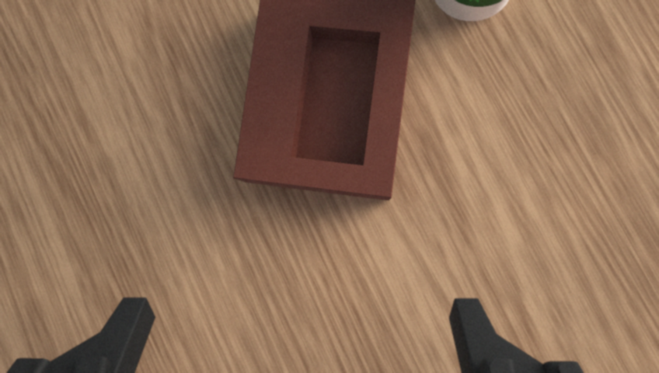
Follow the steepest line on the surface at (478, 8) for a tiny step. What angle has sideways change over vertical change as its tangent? 1°
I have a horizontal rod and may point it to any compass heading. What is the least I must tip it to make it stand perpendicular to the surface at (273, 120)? 90°
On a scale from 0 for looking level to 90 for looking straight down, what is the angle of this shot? 83°
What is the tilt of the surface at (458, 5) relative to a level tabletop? 89°
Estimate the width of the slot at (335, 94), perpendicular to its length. 3 cm
